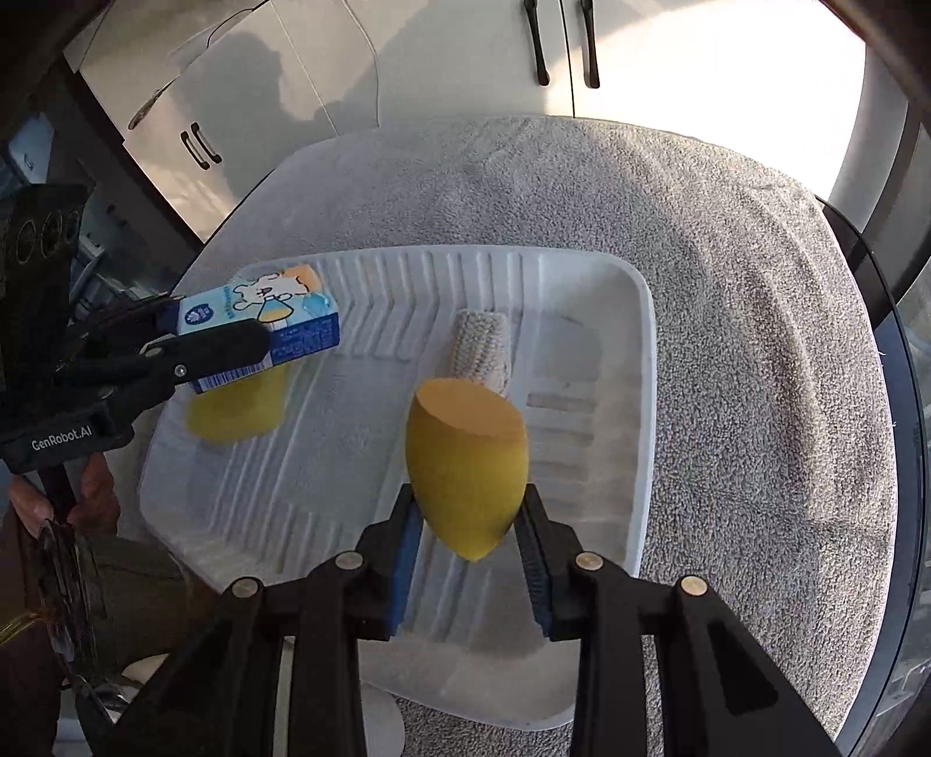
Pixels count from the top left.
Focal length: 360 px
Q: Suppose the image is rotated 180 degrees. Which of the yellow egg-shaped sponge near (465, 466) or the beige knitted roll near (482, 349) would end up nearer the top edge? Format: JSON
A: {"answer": "the yellow egg-shaped sponge"}
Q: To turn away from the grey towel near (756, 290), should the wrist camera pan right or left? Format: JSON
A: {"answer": "left"}
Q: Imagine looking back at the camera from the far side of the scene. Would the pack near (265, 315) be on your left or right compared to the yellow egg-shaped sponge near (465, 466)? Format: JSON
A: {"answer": "right"}
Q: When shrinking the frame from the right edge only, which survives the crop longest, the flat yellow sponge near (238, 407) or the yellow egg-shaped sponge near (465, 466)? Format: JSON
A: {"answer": "the flat yellow sponge"}
